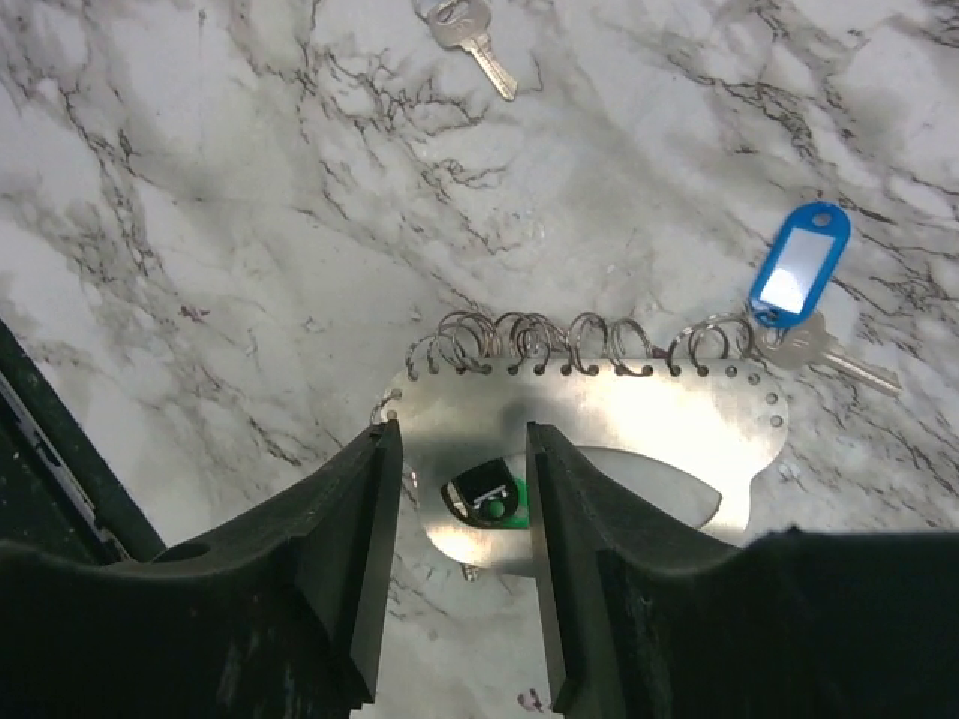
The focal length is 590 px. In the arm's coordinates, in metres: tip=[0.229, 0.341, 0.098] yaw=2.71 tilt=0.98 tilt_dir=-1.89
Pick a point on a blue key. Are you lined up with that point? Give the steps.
Blue key: at (806, 250)
Going straight down, the gripper lands at: (503, 435)
Error right in the image ≈ 0.113 m
Error up in the image ≈ 0.065 m
Image right, in the arm's axes = (cos(yaw), sin(yaw)) = (cos(2.71), sin(2.71)) = (-0.908, 0.418)
Image up, in the arm's axes = (-sin(yaw), cos(yaw)) = (-0.418, -0.908)
Move = error right × image right + error up × image up = 0.113 × (-0.908, 0.418) + 0.065 × (-0.418, -0.908) = (-0.130, -0.012) m
Target = tip + move = (0.229, 0.341) + (-0.130, -0.012) = (0.099, 0.329) m
Distance to move = √((-0.130)² + (-0.012)²) = 0.131 m
Lined up (within 0.02 m)? 0.131 ≥ 0.02, so no
